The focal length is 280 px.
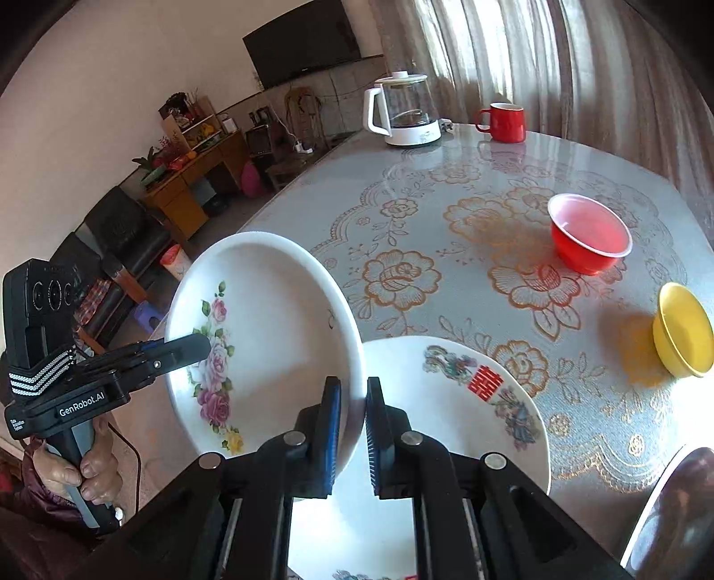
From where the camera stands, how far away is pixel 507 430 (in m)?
0.148

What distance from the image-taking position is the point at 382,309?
0.280 metres

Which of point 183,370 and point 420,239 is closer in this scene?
point 183,370

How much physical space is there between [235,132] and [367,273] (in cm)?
290.5

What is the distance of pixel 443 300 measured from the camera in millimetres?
267

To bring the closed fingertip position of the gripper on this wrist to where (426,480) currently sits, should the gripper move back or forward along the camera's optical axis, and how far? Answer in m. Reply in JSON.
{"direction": "back", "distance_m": 0.070}

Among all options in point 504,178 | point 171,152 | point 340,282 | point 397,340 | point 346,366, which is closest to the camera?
point 346,366

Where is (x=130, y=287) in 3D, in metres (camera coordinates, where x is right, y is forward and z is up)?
(-1.880, 1.787, 0.212)

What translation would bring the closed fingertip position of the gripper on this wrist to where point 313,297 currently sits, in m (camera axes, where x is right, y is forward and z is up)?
(-0.020, 0.006, 0.044)

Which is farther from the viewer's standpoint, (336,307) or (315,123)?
(315,123)

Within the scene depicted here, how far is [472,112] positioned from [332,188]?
4.950 ft

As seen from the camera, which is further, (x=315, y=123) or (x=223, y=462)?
(x=315, y=123)

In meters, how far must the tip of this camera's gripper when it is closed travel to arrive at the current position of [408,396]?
0.082

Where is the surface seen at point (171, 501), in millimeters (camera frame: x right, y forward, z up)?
(-46, 46, -48)

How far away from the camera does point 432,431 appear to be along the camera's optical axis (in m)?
0.179

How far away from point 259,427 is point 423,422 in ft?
0.377

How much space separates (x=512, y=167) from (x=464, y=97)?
139.2 centimetres

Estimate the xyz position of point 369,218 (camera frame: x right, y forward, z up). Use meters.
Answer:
(0.028, 0.388, 0.137)

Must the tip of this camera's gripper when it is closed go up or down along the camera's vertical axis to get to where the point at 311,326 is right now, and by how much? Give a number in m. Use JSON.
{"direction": "up", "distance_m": 0.029}

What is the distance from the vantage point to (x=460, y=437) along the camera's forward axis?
0.167 meters

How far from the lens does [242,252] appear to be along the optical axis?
145 millimetres

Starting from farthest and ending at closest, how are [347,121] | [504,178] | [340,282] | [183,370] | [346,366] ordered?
[347,121]
[504,178]
[340,282]
[183,370]
[346,366]

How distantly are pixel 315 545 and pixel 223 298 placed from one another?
18.8cm

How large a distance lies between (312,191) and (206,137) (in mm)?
2865

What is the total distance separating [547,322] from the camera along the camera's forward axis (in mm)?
216

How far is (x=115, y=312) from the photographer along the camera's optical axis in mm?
1788

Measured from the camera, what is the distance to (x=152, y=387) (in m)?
0.304
